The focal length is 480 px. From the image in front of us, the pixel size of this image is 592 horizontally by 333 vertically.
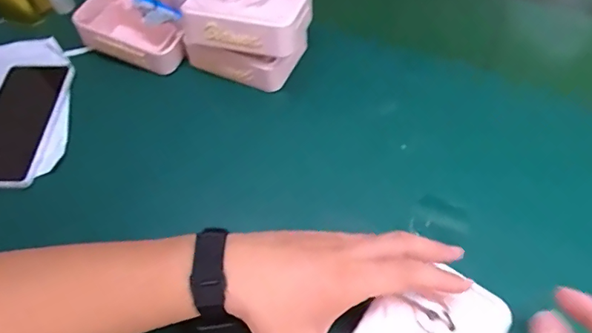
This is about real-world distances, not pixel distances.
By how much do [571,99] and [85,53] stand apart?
57.1 centimetres

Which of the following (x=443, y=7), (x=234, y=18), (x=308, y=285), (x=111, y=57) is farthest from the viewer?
(x=443, y=7)

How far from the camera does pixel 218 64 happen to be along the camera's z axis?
54.8 cm

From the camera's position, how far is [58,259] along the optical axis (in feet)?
1.25

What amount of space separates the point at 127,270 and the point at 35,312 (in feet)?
0.23

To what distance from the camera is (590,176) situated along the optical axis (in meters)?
0.53

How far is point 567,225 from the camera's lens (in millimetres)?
541

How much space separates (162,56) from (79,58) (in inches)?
4.92

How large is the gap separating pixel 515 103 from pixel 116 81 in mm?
469

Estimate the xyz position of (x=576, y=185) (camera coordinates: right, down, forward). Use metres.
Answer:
(0.317, 0.021, 0.533)

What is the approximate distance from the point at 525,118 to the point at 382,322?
0.943 feet

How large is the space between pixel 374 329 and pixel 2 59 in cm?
52.4

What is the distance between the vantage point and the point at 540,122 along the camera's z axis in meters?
0.52

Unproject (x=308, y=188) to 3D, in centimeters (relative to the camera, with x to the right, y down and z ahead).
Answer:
(1.9, 3.1, 68.0)

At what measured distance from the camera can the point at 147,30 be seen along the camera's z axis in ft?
1.83

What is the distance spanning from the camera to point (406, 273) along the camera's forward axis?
0.36 metres

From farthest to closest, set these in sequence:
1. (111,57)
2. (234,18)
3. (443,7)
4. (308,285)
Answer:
(443,7) > (111,57) > (234,18) > (308,285)

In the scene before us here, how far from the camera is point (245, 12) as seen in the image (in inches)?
19.27

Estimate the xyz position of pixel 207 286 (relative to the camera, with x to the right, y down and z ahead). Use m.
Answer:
(-0.063, 0.085, 0.352)

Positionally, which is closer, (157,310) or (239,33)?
(157,310)

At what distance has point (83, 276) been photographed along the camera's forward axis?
1.219 feet

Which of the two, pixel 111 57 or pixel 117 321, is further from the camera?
pixel 111 57

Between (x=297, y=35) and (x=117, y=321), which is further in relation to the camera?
(x=297, y=35)
